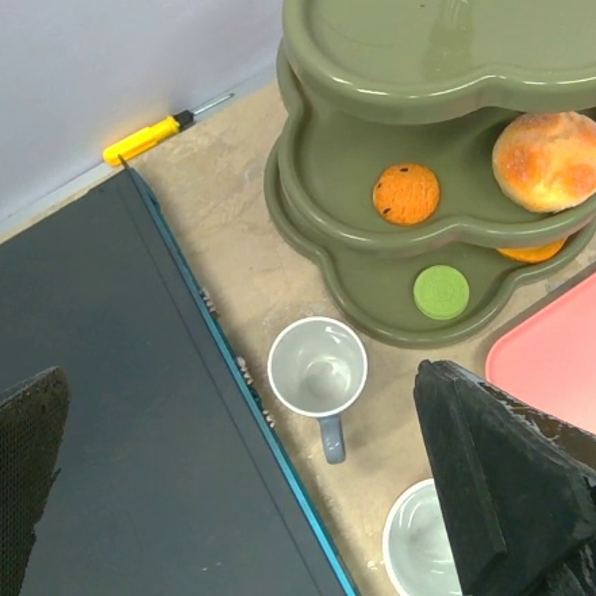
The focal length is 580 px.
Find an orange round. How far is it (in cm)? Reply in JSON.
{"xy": [406, 193], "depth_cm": 36.3}
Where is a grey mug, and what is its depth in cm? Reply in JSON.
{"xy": [318, 369], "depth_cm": 40.6}
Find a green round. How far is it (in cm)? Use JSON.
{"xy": [441, 292], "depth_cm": 47.4}
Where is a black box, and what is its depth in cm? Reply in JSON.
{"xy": [38, 285], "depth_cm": 50.4}
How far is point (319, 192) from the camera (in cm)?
38.1
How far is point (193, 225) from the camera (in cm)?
54.4
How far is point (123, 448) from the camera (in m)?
0.450
